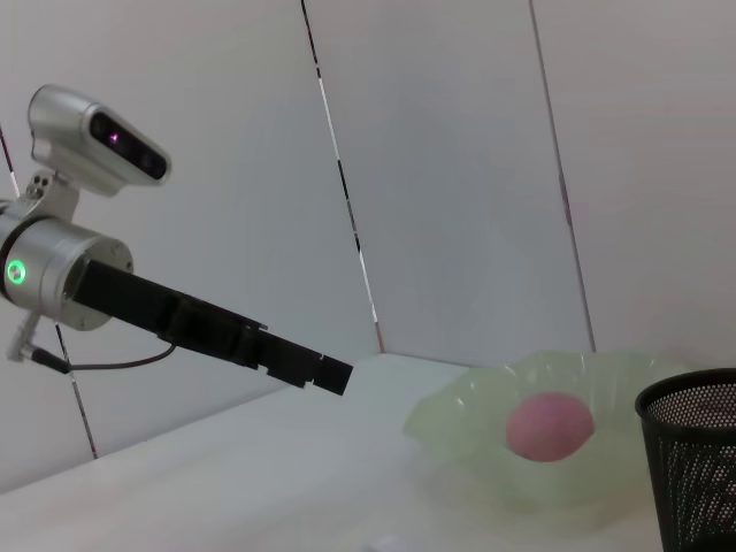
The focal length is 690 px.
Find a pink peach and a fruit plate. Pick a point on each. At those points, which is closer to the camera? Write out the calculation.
Pink peach: at (551, 426), depth ≈ 52.0 cm
Fruit plate: at (472, 431), depth ≈ 57.2 cm
Depths: 52.0 < 57.2
Answer: pink peach
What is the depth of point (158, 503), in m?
0.642
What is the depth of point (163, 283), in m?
0.862
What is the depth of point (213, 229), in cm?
88.7
